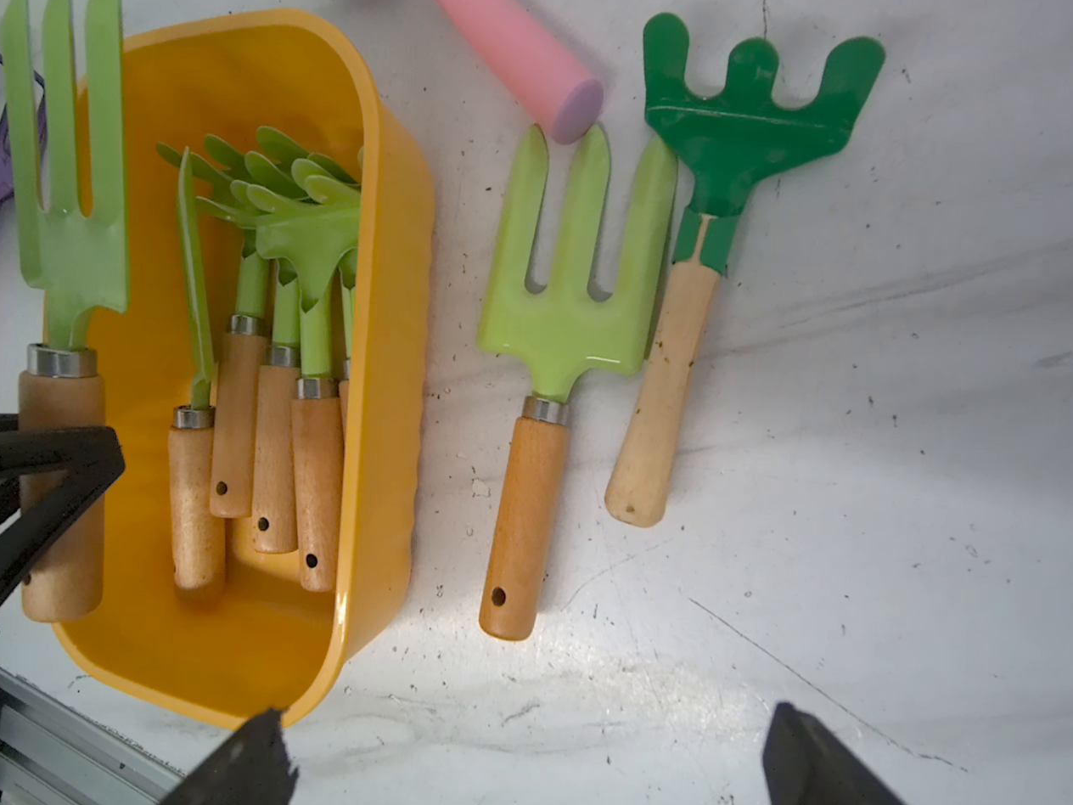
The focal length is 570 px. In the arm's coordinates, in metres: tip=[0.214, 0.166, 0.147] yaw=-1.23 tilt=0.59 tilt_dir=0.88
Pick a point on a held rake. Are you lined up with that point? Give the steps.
Held rake: at (70, 200)
Going straight down, the gripper lands at: (650, 572)
Offset right in the image ~ -0.172 m
Offset up in the image ~ 0.118 m
Image right, in the arm's axes = (cos(yaw), sin(yaw)) = (cos(-1.23), sin(-1.23)) = (0.334, -0.942)
Image up, in the arm's axes = (-sin(yaw), cos(yaw)) = (0.942, 0.334)
Move = offset right * image right + offset up * image up = -0.172 * (0.334, -0.942) + 0.118 * (0.942, 0.334) = (0.054, 0.201) m
Target = tip + move = (0.214, 0.166) + (0.054, 0.201) = (0.268, 0.367) m
Length of the move = sqrt(0.054**2 + 0.201**2) = 0.208 m
Lined up (within 0.02 m)? 0.208 >= 0.02, so no
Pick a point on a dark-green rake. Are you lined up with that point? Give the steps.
Dark-green rake: at (735, 130)
Going straight down, the gripper lands at: (650, 572)
Offset right in the image ~ 0.032 m
Offset up in the image ~ 0.150 m
Image right, in the arm's axes = (cos(yaw), sin(yaw)) = (cos(-1.23), sin(-1.23)) = (0.334, -0.942)
Image up, in the arm's axes = (-sin(yaw), cos(yaw)) = (0.942, 0.334)
Move = offset right * image right + offset up * image up = 0.032 * (0.334, -0.942) + 0.150 * (0.942, 0.334) = (0.152, 0.020) m
Target = tip + move = (0.214, 0.166) + (0.152, 0.020) = (0.366, 0.186) m
Length of the move = sqrt(0.152**2 + 0.020**2) = 0.153 m
Lined up (within 0.02 m)? 0.153 >= 0.02, so no
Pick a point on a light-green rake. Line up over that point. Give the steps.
Light-green rake: at (567, 307)
Going straight down, the gripper lands at: (650, 572)
Offset right in the image ~ -0.031 m
Offset up in the image ~ 0.096 m
Image right, in the arm's axes = (cos(yaw), sin(yaw)) = (cos(-1.23), sin(-1.23)) = (0.334, -0.942)
Image up, in the arm's axes = (-sin(yaw), cos(yaw)) = (0.942, 0.334)
Move = offset right * image right + offset up * image up = -0.031 * (0.334, -0.942) + 0.096 * (0.942, 0.334) = (0.080, 0.061) m
Target = tip + move = (0.214, 0.166) + (0.080, 0.061) = (0.294, 0.227) m
Length of the move = sqrt(0.080**2 + 0.061**2) = 0.101 m
Lined up already (within 0.02 m)? 0.101 >= 0.02, so no
